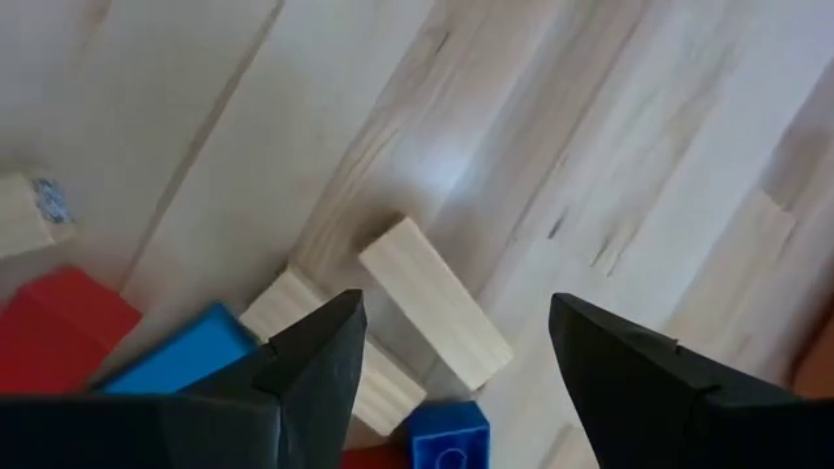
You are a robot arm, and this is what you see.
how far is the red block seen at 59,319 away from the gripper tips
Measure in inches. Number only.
4.8
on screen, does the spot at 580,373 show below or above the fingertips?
below
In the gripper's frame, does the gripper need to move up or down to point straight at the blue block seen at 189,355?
down
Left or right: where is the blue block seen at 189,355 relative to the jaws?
left
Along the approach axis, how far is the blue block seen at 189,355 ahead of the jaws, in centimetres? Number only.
2.6
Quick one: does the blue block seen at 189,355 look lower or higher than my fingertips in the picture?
lower
